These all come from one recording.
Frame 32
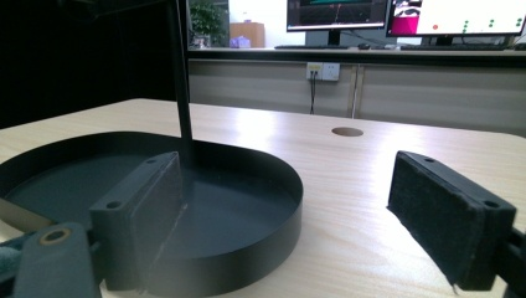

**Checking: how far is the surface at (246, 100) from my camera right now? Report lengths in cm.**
About 157.0 centimetres

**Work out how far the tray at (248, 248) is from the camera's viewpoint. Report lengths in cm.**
About 15.1 centimetres

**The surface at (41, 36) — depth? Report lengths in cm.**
About 84.6 centimetres

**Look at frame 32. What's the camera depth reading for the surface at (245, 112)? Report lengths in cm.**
About 56.2 centimetres

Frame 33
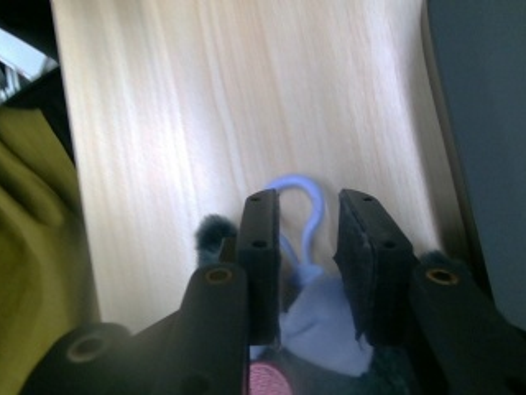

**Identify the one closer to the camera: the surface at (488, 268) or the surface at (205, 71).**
The surface at (488, 268)

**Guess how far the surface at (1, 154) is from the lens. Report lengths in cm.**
About 27.7 centimetres

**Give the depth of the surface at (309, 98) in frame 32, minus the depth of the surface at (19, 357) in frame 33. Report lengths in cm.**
120.8 centimetres

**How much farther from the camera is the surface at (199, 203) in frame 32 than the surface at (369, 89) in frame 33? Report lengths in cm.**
10.8 centimetres

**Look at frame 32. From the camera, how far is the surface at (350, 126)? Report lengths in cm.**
About 45.8 centimetres

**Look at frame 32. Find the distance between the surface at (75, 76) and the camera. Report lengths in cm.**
About 93.9 centimetres

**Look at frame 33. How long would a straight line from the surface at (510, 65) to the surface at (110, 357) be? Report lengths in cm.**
About 13.6 centimetres

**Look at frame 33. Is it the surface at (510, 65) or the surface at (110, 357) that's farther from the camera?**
The surface at (510, 65)

